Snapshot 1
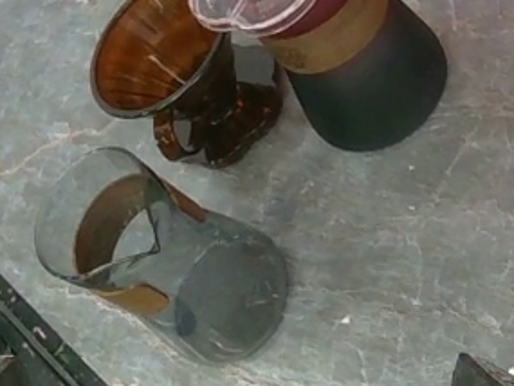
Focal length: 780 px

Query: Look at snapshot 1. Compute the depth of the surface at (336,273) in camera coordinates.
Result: around 44.9 centimetres
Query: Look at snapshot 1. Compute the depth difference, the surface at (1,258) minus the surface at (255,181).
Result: around 10.2 centimetres
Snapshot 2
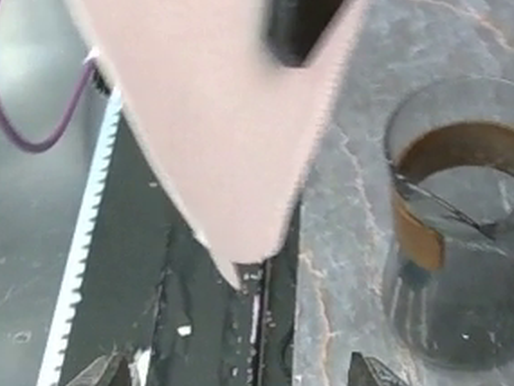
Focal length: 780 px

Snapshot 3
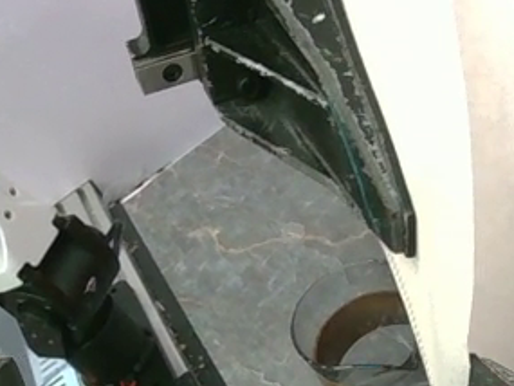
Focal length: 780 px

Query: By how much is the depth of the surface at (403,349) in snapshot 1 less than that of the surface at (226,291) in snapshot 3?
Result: 25.4 centimetres
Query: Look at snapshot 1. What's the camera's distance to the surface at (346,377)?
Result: around 41.6 centimetres
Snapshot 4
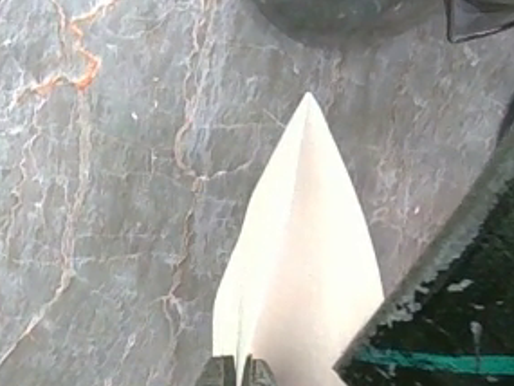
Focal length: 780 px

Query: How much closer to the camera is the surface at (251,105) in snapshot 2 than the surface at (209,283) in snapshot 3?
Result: 52.2 centimetres
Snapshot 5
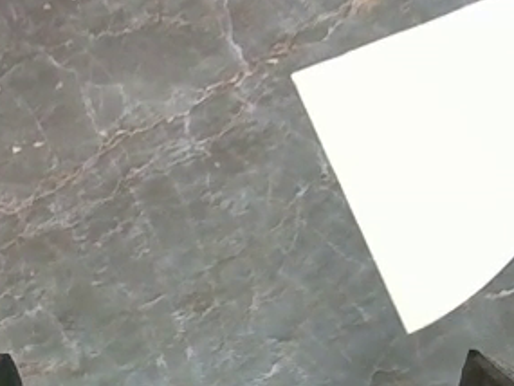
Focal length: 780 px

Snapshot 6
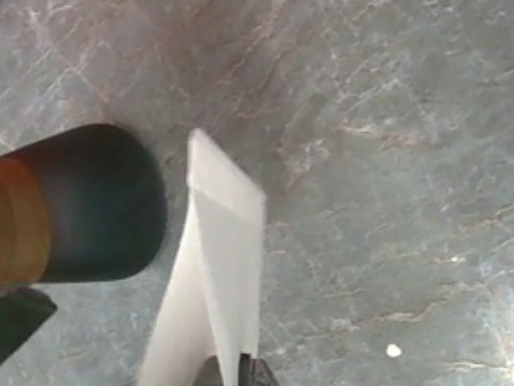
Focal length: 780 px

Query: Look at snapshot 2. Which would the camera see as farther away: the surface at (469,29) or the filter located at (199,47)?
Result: the surface at (469,29)
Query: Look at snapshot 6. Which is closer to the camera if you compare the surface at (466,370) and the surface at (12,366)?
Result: the surface at (466,370)
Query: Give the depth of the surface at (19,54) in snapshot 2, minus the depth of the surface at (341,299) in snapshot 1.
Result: 20.5 centimetres
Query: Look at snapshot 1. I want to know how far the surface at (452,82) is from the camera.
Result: around 46.7 centimetres
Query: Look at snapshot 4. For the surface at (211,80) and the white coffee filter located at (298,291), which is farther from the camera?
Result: the surface at (211,80)
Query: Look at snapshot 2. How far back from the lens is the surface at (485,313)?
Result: around 36.4 centimetres
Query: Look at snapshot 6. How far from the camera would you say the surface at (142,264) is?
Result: around 44.3 centimetres
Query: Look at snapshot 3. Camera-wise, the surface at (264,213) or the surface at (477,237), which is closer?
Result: the surface at (477,237)
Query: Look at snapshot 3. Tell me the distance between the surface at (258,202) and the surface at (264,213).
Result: around 1.9 centimetres
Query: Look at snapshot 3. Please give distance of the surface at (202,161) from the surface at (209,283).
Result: around 18.6 centimetres
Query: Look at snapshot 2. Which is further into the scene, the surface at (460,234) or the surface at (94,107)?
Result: the surface at (94,107)
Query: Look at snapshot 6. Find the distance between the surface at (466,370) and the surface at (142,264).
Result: around 19.5 centimetres
